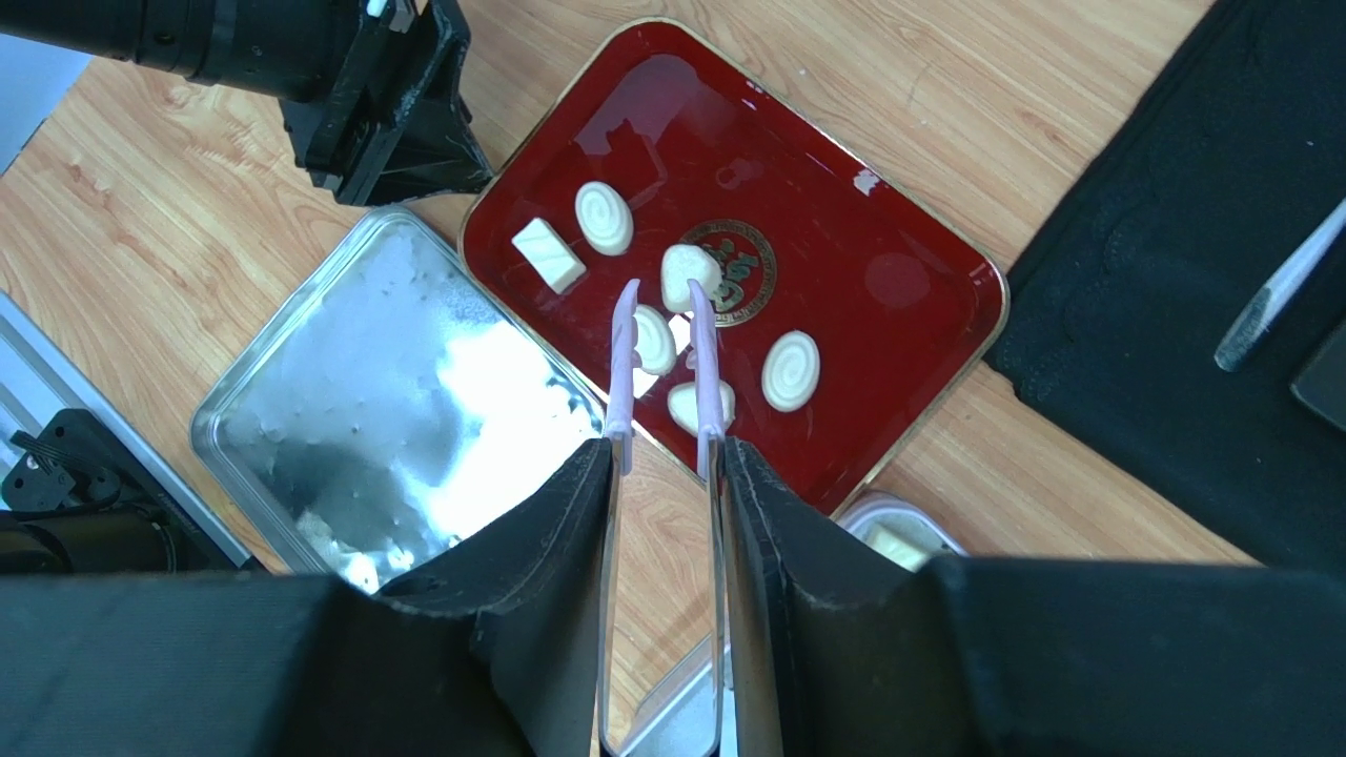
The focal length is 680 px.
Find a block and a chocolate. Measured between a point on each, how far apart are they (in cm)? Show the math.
Block: at (548, 253), depth ≈ 34.6 cm
Chocolate: at (652, 338), depth ≈ 33.8 cm
Gap in the image plane ≈ 6.9 cm
Depth gap = 34.6 − 33.8 = 0.8 cm
Straight-line distance = √(gap in the image plane² + depth gap²) = √(6.9² + 0.8²) = 6.9 cm
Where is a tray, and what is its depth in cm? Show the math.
Pixel: (885, 285)
Edges: (536, 127), (916, 422)
Span in pixels = √((916 − 536)² + (422 − 127)²) = 481 px
Physical span ≈ 24.4 cm
Distance from the camera = focal length × physical span / span in pixels = 680 × 24.4 / 481 = 34.5 cm
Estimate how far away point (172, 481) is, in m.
0.392
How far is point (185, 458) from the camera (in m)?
0.392
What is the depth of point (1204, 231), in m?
0.304
